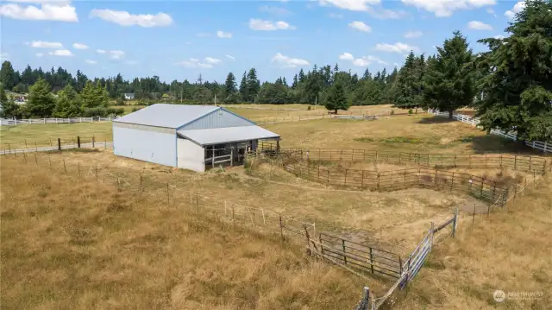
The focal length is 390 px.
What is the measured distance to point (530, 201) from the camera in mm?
21250

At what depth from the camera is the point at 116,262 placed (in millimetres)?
13703

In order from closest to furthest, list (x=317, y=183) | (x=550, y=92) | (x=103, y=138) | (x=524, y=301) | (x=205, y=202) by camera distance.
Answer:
1. (x=524, y=301)
2. (x=205, y=202)
3. (x=317, y=183)
4. (x=550, y=92)
5. (x=103, y=138)

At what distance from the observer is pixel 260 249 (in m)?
14.6

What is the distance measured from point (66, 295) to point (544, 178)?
2830 cm

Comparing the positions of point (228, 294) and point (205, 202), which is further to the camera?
point (205, 202)

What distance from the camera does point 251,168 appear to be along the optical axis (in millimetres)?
31531

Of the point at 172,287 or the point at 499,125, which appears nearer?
the point at 172,287

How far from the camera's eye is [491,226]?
17.3 metres

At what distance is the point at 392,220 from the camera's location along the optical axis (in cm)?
1992

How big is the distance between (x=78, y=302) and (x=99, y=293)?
2.14 ft

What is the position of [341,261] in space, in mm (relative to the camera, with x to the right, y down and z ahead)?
(2464, 3961, 14438)

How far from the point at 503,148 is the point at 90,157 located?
130 ft

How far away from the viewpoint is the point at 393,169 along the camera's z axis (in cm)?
3081

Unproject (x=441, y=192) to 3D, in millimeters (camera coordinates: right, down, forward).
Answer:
(10746, 2413, 25156)

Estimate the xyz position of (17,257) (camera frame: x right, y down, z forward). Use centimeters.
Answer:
(-935, 372, 1400)

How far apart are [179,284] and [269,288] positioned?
9.49 feet

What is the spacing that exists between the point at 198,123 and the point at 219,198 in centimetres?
1255

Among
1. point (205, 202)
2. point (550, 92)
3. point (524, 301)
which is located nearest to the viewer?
point (524, 301)

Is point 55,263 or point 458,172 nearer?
point 55,263

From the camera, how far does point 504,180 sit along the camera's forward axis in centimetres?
2714

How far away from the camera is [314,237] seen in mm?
15672

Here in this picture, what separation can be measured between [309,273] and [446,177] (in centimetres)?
1959
